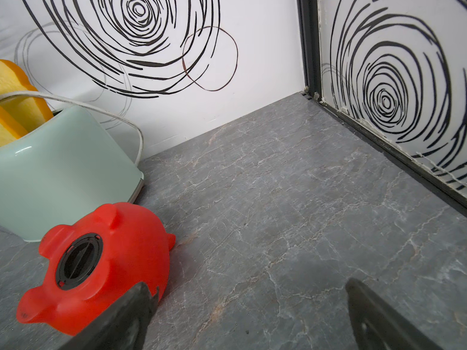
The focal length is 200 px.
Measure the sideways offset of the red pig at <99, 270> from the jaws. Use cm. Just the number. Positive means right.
-11.8
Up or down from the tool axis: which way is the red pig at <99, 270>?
down
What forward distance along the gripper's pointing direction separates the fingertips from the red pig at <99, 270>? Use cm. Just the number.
4.8
